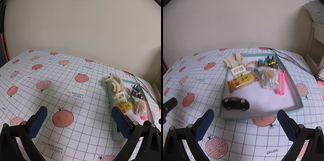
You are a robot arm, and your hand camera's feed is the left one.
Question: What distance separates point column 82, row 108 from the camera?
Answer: 25.7cm.

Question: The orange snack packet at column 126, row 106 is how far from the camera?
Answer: 24.5cm.

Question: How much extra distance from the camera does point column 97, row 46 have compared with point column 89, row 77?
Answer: 12.1cm.

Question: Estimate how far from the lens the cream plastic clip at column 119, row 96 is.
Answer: 27.9cm.

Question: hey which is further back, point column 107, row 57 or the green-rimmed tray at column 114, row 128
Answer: Point column 107, row 57.

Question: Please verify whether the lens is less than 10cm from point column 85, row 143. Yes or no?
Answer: No.

